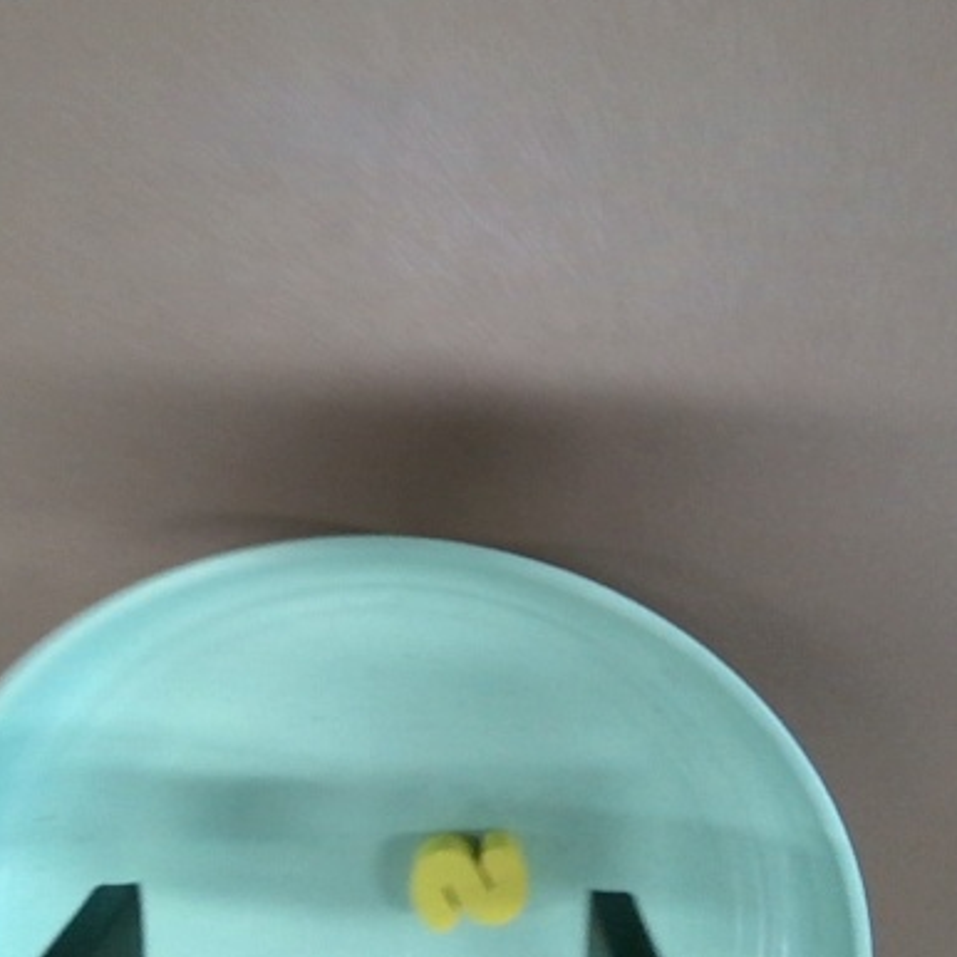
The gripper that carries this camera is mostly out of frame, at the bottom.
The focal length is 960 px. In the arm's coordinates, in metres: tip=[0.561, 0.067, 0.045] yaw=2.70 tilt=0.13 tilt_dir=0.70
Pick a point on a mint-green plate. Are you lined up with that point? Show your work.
Mint-green plate: at (244, 737)
Going straight down, the gripper lands at: (394, 807)
Error right in the image ≈ -0.032 m
Error up in the image ≈ 0.016 m
Image right, in the arm's axes = (cos(yaw), sin(yaw)) = (cos(2.70), sin(2.70)) = (-0.904, 0.427)
Image up, in the arm's axes = (-sin(yaw), cos(yaw)) = (-0.427, -0.904)
Move = error right × image right + error up × image up = -0.032 × (-0.904, 0.427) + 0.016 × (-0.427, -0.904) = (0.022, -0.028) m
New position = tip + move = (0.561, 0.067) + (0.022, -0.028) = (0.583, 0.039) m
Distance to move = √(0.022² + (-0.028)²) = 0.036 m
Lined up (within 0.02 m)? 0.036 ≥ 0.02, so no
